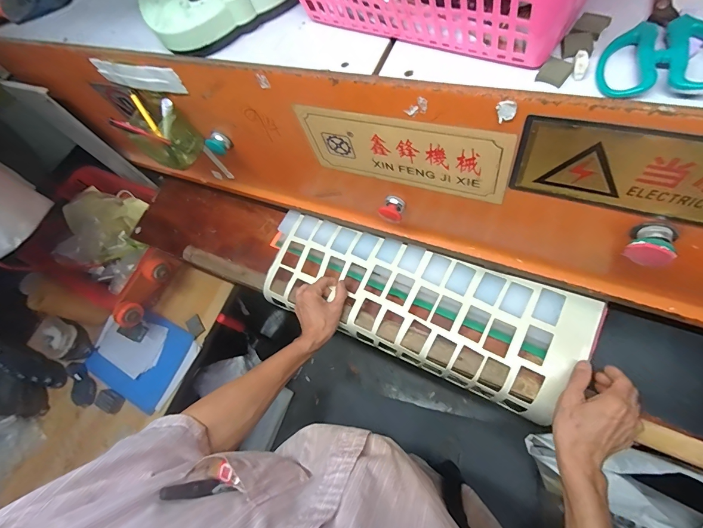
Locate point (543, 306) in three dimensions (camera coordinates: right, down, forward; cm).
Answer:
(30.8, 6.8, 55.4)

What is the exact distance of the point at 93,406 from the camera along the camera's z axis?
37.54 inches

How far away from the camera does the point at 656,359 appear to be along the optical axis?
20.59 inches

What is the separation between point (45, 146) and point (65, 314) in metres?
0.654

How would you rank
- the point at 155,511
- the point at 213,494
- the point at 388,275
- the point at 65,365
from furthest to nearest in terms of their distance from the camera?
the point at 65,365 → the point at 388,275 → the point at 213,494 → the point at 155,511

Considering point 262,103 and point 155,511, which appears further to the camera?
point 262,103

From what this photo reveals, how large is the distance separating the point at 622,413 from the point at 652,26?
0.409 meters

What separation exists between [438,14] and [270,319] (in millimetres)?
1245

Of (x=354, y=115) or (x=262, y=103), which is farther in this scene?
(x=262, y=103)

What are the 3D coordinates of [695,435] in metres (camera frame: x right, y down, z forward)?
(0.477, 0.238, 0.480)

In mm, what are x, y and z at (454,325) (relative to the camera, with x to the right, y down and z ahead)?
(173, 103, 583)

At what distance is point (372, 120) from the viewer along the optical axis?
404 millimetres

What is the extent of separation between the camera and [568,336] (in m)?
0.529

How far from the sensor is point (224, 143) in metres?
0.602

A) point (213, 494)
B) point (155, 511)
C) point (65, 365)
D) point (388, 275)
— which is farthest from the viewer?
point (65, 365)

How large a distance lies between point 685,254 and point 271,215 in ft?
2.407

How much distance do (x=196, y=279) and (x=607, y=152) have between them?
1.039 m

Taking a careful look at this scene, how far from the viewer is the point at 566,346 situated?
1.720 ft

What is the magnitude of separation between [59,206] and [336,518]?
130.2 cm

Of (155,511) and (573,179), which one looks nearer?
(155,511)

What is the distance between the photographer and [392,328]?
626 millimetres

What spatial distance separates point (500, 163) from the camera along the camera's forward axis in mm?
377

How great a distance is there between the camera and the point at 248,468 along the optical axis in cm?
33.0
